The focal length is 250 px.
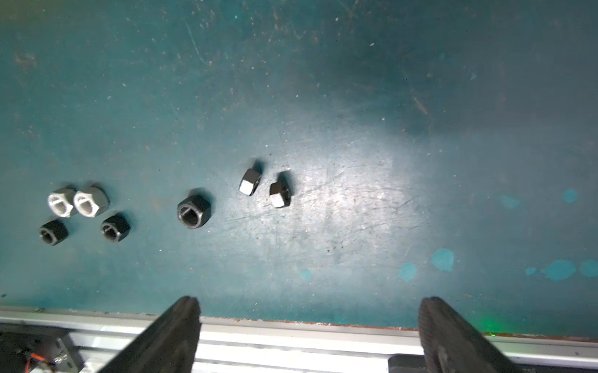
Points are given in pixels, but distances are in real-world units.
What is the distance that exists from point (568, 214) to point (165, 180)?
299mm

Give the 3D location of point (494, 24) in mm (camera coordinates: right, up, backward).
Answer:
(109, 84, -130)

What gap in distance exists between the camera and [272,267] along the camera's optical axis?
0.742ft

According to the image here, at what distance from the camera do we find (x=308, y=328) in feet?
0.793

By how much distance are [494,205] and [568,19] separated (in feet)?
0.339

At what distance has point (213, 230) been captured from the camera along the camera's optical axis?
22.6cm

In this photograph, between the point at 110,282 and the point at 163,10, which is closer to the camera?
the point at 163,10

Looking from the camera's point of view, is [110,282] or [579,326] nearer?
[579,326]

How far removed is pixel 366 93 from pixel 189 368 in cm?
15.9

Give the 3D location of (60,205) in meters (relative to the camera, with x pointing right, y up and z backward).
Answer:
(-0.233, -0.017, -0.245)

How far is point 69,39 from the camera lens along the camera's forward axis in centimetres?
19.1

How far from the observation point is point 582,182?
0.484 ft

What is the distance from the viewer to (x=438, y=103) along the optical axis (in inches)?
5.91

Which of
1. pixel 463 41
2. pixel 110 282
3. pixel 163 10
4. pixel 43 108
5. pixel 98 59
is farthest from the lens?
pixel 110 282

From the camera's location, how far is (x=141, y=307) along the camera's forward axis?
0.948 ft

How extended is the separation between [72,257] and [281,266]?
248 mm

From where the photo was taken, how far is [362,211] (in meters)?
0.187

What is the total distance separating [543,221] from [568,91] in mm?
78

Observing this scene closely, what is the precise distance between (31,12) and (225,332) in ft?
1.028

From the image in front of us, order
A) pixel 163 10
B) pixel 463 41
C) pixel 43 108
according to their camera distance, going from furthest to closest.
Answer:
pixel 43 108 → pixel 163 10 → pixel 463 41

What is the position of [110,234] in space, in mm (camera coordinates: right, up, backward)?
(-182, -43, -243)

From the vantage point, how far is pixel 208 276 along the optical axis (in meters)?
0.247

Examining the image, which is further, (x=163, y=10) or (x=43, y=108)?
(x=43, y=108)
